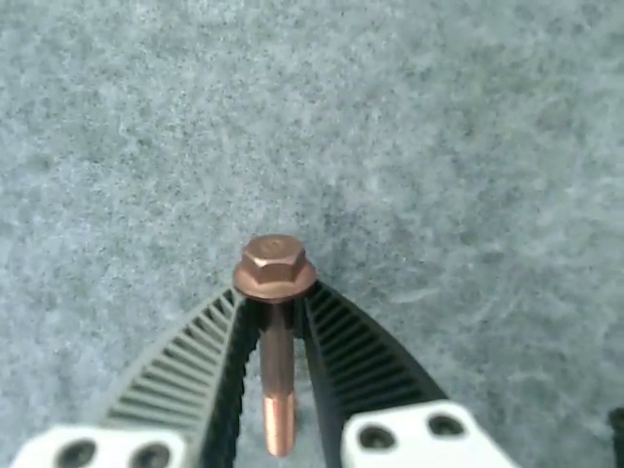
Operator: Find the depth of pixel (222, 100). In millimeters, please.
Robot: 157
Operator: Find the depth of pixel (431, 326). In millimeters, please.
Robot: 149
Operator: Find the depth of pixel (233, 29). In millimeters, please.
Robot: 159
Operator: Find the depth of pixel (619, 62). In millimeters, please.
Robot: 153
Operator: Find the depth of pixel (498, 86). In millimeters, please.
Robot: 153
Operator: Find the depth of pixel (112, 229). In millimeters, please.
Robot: 156
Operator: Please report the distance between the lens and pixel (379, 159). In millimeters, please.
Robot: 153
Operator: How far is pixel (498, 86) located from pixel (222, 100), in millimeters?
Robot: 97
